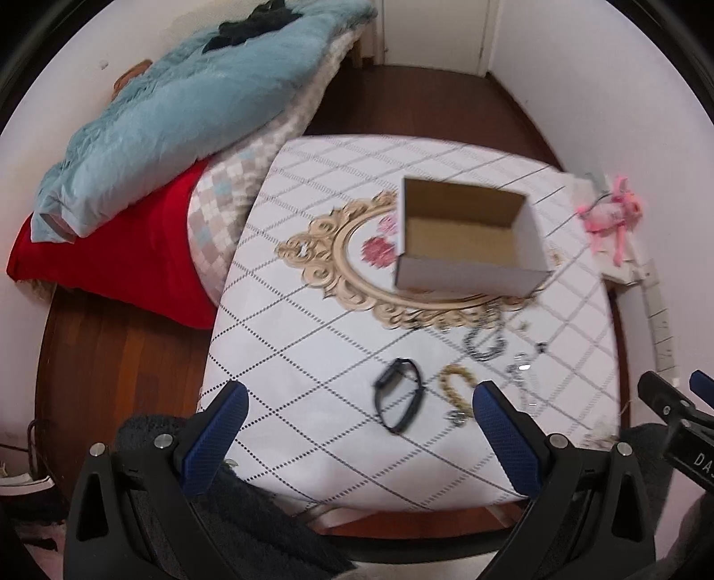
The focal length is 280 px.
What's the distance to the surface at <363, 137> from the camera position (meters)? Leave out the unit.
0.447
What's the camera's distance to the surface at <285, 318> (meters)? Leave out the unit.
0.314
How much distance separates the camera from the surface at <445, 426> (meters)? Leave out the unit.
0.258
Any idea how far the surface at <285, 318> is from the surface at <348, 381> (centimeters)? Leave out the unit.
10.4
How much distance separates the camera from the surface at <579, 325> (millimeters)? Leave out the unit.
289
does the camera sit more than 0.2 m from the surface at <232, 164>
Yes
